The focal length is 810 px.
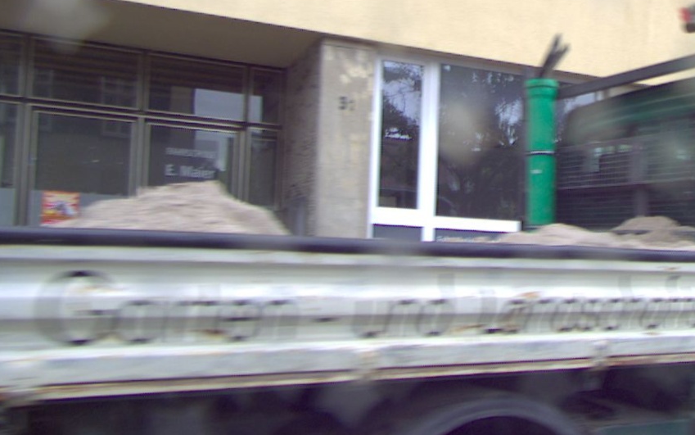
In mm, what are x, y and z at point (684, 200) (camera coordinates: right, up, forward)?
(1650, 84, 3745)

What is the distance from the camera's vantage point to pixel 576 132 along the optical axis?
4603 millimetres

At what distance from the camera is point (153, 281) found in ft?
7.13

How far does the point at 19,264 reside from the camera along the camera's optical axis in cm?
206

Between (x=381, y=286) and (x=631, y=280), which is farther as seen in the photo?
(x=631, y=280)

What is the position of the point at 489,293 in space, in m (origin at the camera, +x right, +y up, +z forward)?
(0.45, -0.23, 2.51)

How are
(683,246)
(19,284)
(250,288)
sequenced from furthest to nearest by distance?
(683,246) → (250,288) → (19,284)

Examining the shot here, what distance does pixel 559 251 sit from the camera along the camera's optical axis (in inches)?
103

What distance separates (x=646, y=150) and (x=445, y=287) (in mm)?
2123

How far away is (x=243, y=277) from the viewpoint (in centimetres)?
225

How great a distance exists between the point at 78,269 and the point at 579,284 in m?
1.53

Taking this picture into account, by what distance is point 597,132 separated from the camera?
446 cm

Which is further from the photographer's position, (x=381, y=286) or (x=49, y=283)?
(x=381, y=286)

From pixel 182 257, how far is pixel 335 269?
16.4 inches

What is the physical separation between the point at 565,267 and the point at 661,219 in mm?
1447

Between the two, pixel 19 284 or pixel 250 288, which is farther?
pixel 250 288

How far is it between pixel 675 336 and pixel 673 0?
1.61m

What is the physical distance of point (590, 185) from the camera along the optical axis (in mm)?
4512

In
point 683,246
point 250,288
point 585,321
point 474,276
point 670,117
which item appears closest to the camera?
point 250,288

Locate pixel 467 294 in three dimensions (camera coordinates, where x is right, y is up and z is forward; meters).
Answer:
(0.37, -0.23, 2.48)

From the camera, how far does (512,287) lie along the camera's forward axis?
2543 millimetres

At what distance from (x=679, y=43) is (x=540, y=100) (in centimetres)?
115

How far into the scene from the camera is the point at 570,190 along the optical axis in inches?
187
